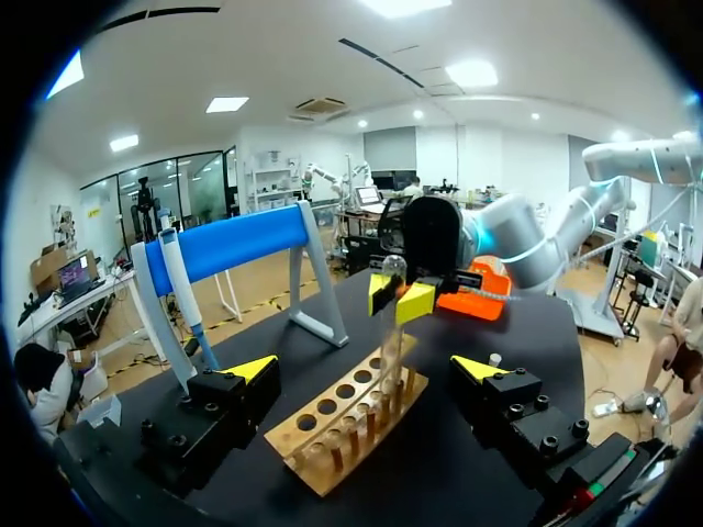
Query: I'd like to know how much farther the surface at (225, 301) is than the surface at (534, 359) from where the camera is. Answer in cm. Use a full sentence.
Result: Taking the surface at (534, 359) as the reference, the surface at (225, 301) is farther away by 183 cm.
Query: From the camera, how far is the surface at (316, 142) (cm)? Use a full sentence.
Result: The distance from the camera to the surface at (316, 142) is 490 cm.
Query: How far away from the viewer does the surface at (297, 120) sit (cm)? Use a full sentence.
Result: The distance from the camera to the surface at (297, 120) is 379 cm.
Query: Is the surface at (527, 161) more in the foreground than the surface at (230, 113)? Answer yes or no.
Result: No
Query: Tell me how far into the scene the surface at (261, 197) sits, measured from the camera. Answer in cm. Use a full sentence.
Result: The range from the camera to the surface at (261, 197) is 418 cm.
